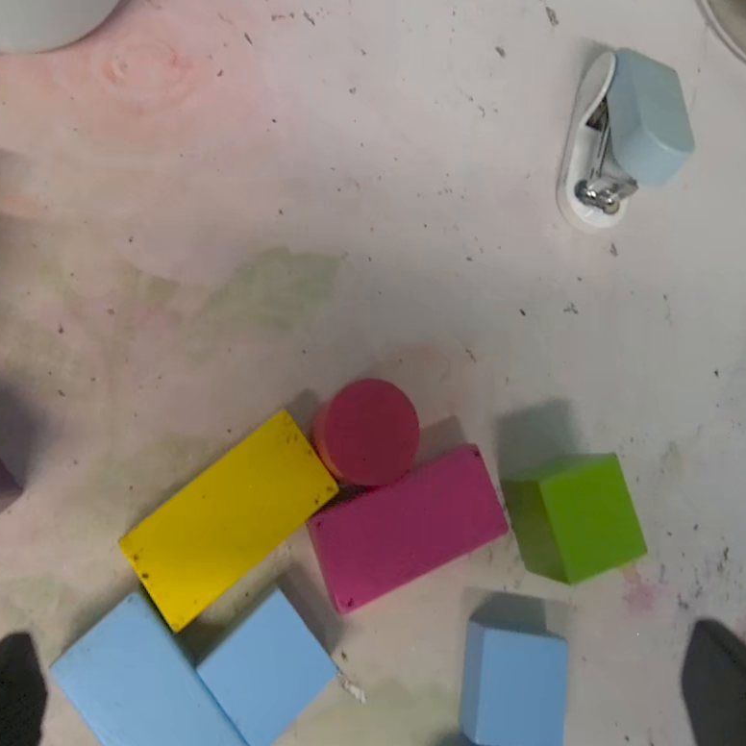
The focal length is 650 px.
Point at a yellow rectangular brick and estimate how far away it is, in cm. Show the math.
Location: (253, 499)
Opposite edges: (194, 479), (262, 560)
Size in pixels = sqrt((262 - 194)**2 + (560 - 479)**2) = 106 px
True size ~ 3.0 cm
Distance = focal length * true size / size in pixels = 650 * 3.0 / 106 = 18.4 cm
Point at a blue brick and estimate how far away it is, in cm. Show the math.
Location: (265, 672)
Opposite edges: (229, 631), (304, 710)
Size in pixels = sqrt((304 - 229)**2 + (710 - 631)**2) = 109 px
True size ~ 3.0 cm
Distance = focal length * true size / size in pixels = 650 * 3.0 / 109 = 17.9 cm
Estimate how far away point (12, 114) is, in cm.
22.7
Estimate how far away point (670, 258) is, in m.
0.272
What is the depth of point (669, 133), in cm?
22.3
